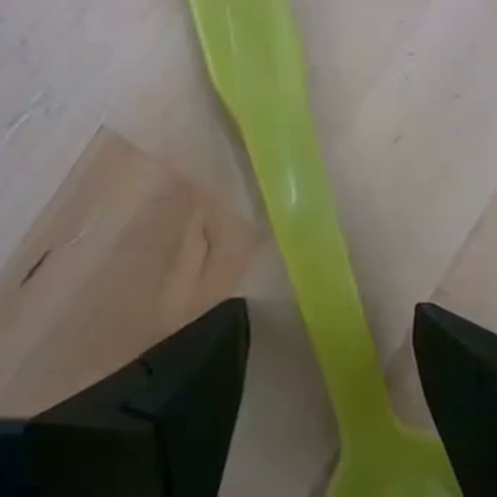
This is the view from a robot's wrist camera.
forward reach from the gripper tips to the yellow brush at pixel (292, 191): 0.009 m
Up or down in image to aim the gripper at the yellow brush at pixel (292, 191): Up
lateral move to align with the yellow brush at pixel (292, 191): Left: 0.008 m
